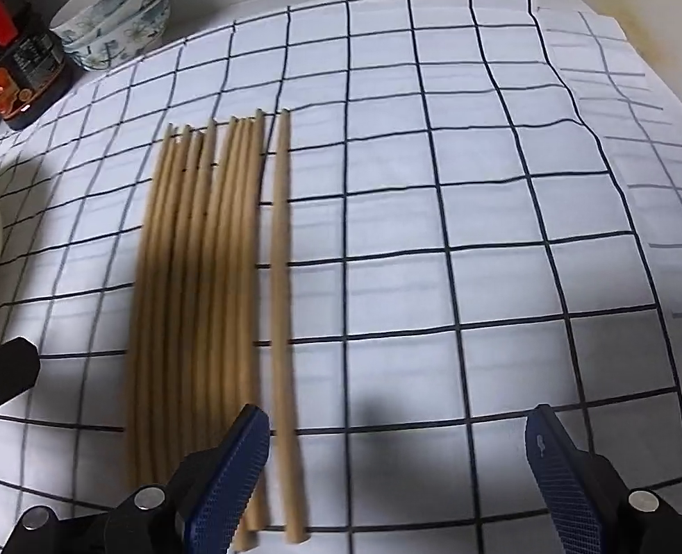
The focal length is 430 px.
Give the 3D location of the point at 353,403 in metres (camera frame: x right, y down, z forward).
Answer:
(0.004, 0.049, 0.162)

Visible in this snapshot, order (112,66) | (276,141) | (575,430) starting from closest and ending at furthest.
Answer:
(575,430) → (276,141) → (112,66)

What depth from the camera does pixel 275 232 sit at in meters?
0.209

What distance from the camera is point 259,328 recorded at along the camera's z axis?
0.186 metres

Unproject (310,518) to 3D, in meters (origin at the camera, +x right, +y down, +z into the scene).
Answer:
(-0.014, 0.089, 0.141)

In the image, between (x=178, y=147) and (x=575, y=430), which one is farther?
(x=178, y=147)

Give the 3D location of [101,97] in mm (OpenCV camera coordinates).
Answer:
(-220, -164, 318)

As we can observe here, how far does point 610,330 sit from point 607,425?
41 millimetres

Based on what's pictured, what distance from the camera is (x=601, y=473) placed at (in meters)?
0.070

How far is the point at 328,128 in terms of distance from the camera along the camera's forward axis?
24.2cm

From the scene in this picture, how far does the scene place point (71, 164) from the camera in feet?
0.955

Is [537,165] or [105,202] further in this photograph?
[105,202]

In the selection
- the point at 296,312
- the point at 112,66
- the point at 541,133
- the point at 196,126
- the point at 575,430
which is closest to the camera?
the point at 575,430

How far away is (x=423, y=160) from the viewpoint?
21.6 centimetres

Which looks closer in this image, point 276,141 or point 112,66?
point 276,141

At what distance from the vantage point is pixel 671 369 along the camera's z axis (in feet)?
0.450

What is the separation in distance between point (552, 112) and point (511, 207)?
79mm

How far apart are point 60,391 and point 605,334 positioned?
0.888 feet

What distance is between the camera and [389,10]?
28.0 centimetres

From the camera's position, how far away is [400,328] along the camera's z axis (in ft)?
0.571

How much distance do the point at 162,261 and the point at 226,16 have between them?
1.021 ft

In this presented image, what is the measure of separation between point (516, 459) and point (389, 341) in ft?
0.226

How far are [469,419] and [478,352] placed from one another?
0.028 metres
